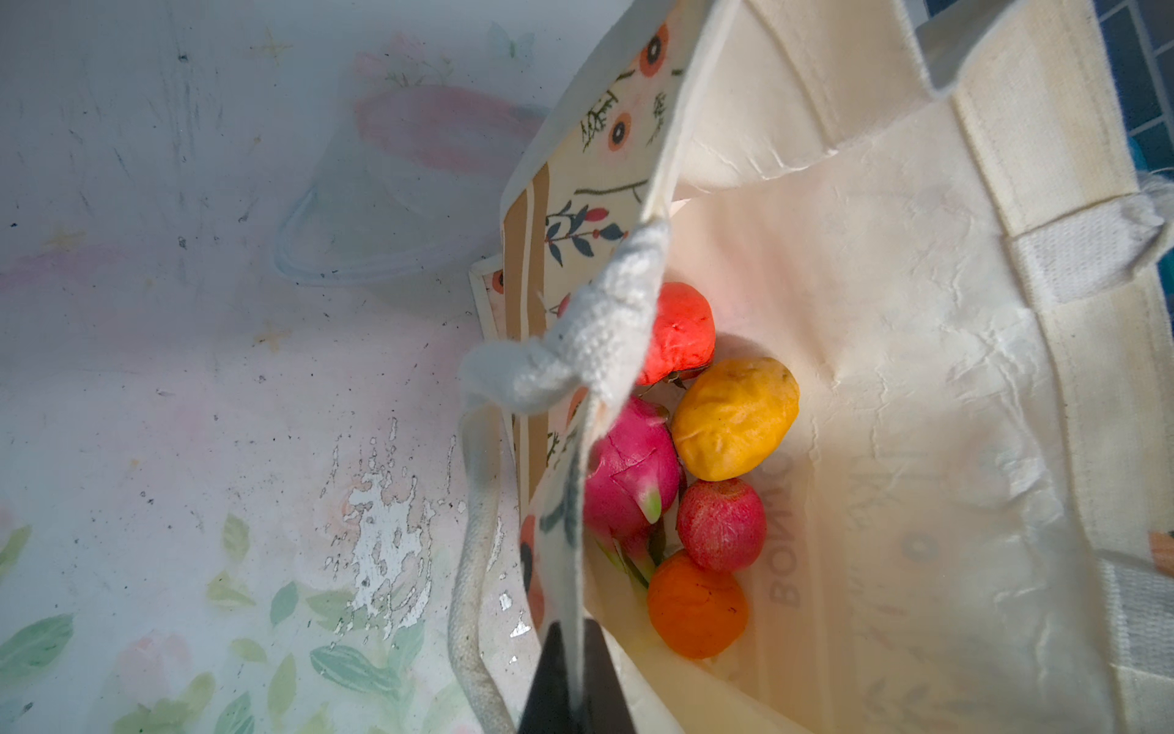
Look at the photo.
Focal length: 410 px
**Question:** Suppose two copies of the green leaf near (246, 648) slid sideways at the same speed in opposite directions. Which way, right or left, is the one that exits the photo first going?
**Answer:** left

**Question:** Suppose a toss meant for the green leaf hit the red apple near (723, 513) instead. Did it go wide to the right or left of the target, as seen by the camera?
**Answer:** right

